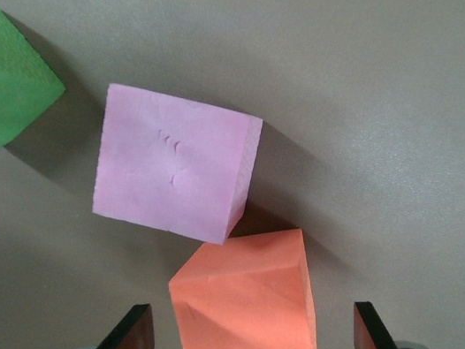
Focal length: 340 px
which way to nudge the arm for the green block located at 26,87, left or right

My answer: left.

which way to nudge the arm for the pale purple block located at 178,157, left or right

My answer: left.

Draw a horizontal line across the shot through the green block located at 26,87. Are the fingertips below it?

Yes.

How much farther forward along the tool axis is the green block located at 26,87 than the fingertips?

Something like 1.2 inches.

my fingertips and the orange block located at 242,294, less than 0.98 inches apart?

Yes.

